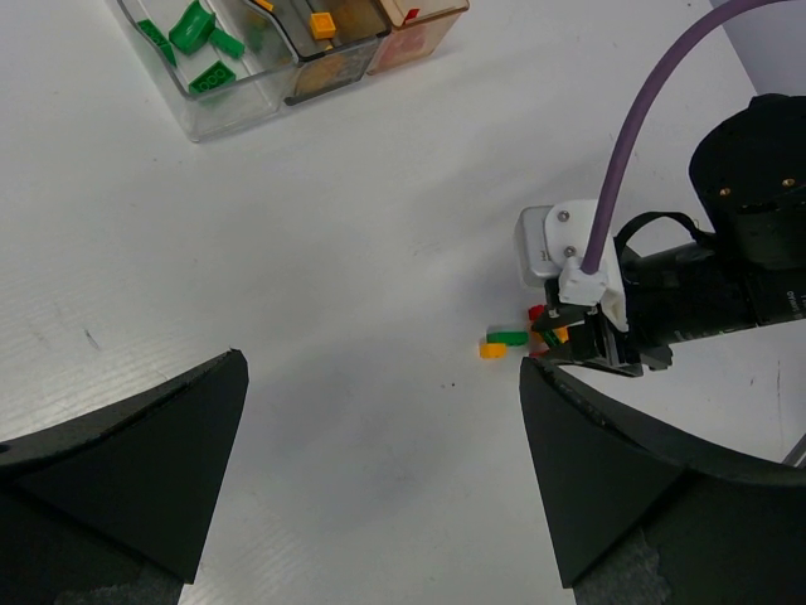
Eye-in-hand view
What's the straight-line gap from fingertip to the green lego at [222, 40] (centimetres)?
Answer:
Close to 33.1 cm.
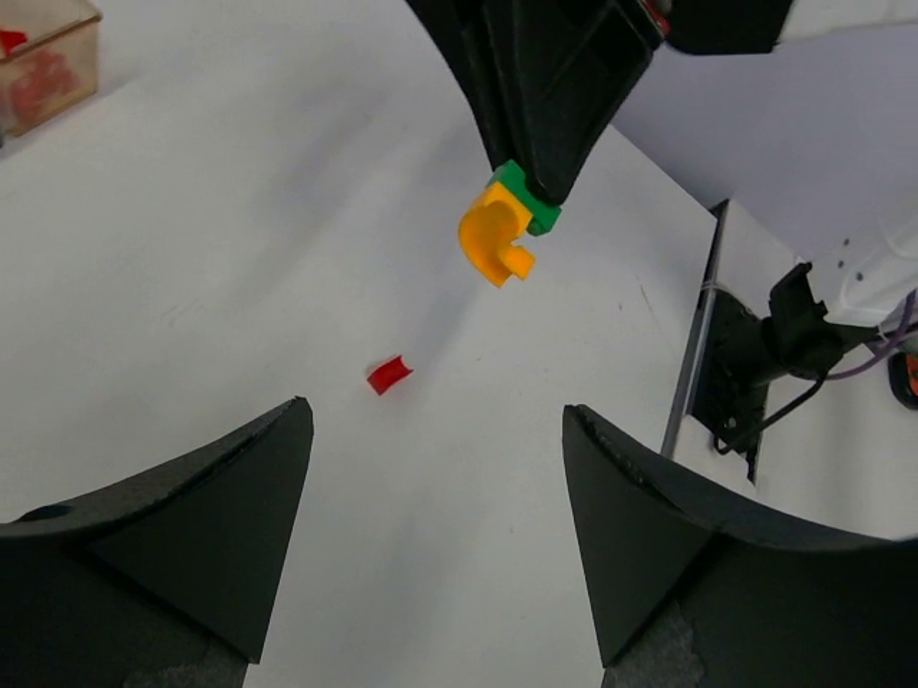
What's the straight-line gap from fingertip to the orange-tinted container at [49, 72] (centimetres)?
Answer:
Close to 37.3 cm.
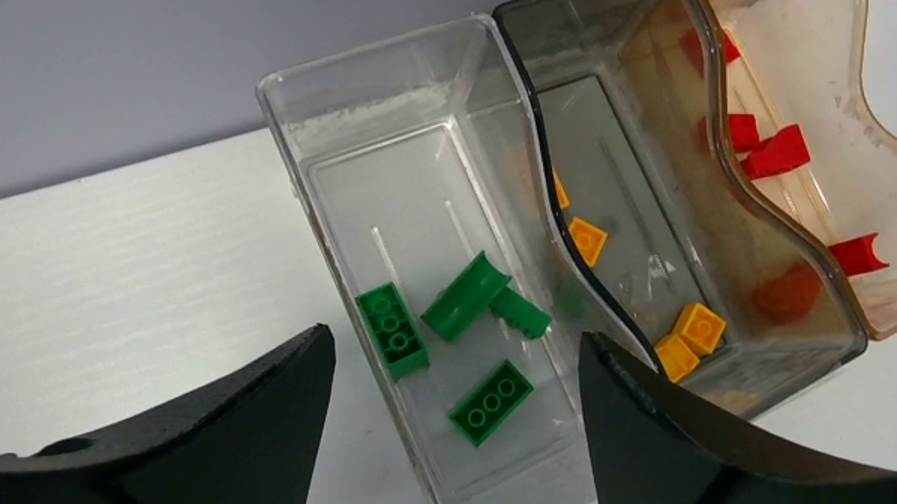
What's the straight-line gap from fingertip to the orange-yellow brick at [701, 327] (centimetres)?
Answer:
Close to 14.3 cm.
